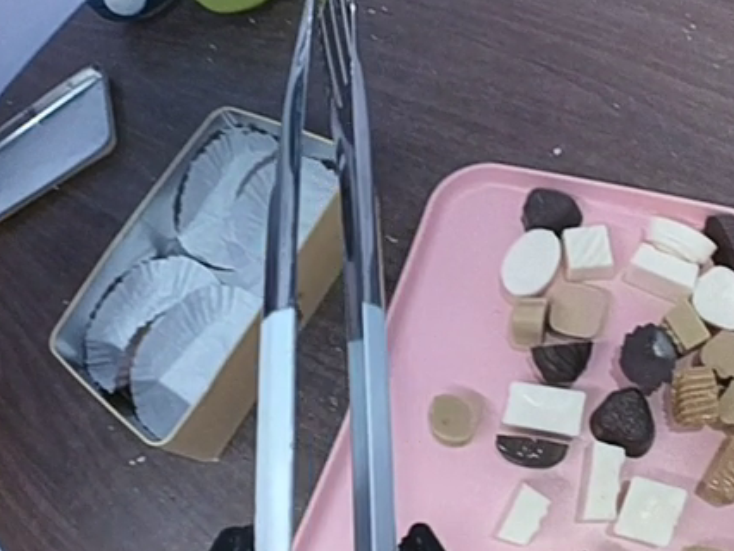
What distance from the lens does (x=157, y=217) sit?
355 millimetres

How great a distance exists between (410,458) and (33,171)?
16.59 inches

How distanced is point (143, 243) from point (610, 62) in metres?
0.329

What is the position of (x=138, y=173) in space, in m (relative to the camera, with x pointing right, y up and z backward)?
(-0.177, 0.079, -0.426)

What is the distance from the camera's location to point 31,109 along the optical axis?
0.499 metres

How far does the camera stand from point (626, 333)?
0.258m

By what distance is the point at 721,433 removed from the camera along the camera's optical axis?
0.791 ft

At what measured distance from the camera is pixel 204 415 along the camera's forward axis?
28.0 centimetres

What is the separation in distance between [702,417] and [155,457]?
290mm

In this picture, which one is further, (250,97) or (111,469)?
(250,97)

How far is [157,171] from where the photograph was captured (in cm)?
42.0

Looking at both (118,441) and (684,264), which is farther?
(118,441)

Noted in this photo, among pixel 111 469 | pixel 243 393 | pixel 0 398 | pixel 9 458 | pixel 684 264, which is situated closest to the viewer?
pixel 684 264

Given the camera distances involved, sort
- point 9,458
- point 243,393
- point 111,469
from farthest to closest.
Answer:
point 9,458
point 111,469
point 243,393

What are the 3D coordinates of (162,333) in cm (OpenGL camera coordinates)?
(-11.7, -3.4, -32.2)

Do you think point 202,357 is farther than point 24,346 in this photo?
No

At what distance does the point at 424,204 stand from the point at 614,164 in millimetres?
117

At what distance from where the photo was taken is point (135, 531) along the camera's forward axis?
0.300 m

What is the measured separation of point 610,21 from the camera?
366 mm

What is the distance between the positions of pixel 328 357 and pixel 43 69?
0.491 meters

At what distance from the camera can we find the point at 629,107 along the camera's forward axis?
0.333m

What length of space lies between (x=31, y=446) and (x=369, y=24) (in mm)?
400

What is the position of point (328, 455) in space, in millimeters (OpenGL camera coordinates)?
(-19, -94, -295)
